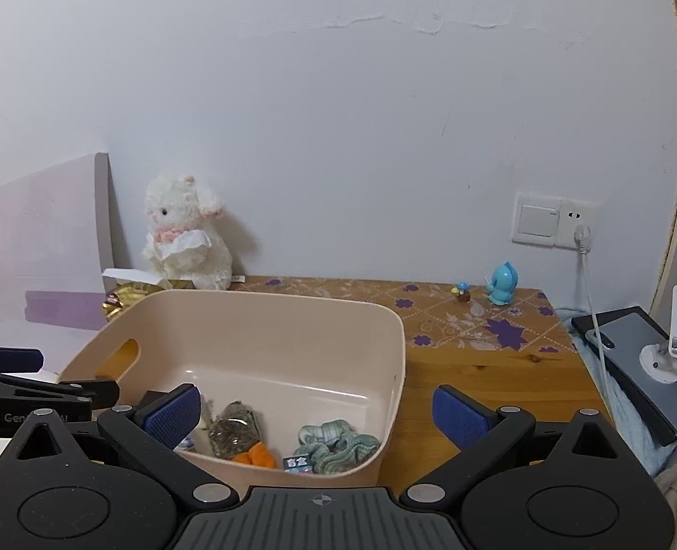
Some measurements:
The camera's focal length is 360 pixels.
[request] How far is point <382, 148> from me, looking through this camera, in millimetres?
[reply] 568 mm
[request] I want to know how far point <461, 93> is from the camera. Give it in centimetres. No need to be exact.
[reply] 51 cm
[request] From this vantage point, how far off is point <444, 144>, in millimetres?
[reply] 548 mm
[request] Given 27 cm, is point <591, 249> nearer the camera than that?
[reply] No
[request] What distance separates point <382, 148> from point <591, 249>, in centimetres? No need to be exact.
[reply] 44 cm
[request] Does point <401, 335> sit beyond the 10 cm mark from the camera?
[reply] Yes
